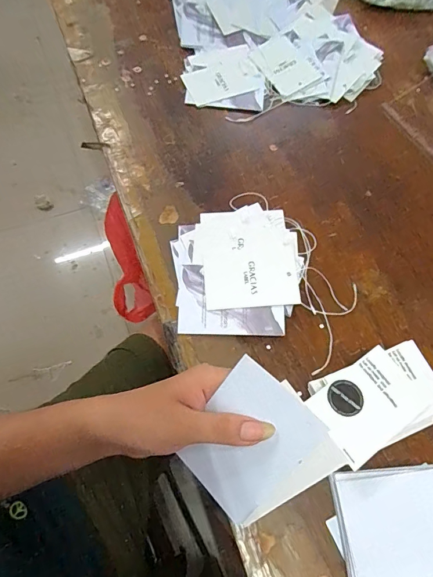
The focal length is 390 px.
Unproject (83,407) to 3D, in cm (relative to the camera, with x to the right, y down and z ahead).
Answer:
(-10.3, 9.2, 30.4)

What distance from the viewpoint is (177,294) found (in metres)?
0.386

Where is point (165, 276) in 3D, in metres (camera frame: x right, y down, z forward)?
(-0.051, -0.012, 0.395)

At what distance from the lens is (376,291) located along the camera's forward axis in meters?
0.399

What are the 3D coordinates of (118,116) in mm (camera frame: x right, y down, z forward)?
(-124, -216, 493)

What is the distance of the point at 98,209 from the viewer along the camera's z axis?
1.283 m

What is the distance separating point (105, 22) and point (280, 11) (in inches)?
10.07

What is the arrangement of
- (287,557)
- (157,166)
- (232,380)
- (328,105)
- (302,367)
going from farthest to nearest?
(328,105)
(157,166)
(302,367)
(287,557)
(232,380)

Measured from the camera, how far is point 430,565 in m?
0.288

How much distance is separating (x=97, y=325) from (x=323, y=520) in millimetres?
915

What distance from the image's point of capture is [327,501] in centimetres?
31.2

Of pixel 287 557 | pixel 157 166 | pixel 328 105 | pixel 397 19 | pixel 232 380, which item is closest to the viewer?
pixel 232 380

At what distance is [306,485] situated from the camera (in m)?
0.249

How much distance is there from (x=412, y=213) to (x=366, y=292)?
12.6cm

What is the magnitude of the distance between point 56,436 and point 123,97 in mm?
421

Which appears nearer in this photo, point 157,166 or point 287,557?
point 287,557

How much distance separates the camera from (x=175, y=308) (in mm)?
381

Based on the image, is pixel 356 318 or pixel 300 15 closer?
pixel 356 318

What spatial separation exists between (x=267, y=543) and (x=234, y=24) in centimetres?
62.2

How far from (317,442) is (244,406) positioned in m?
0.052

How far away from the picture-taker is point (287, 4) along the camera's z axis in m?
0.567

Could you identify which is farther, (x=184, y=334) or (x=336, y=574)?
(x=184, y=334)

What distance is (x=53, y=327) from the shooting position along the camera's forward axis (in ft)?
3.746
